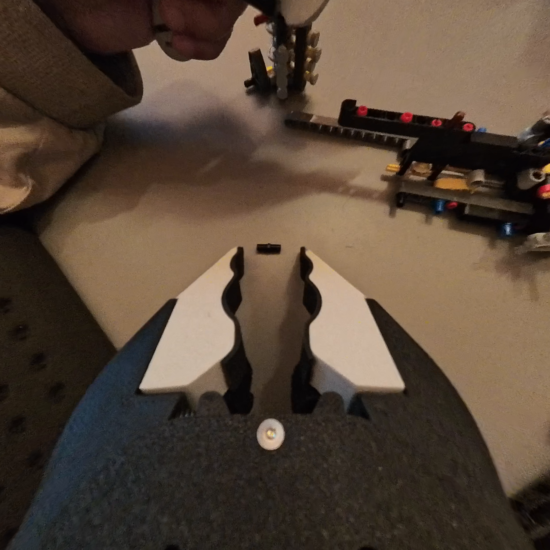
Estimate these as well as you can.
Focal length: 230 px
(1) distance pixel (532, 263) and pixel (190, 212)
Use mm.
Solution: About 228 millimeters
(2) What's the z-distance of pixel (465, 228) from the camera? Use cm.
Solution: About 15 centimeters
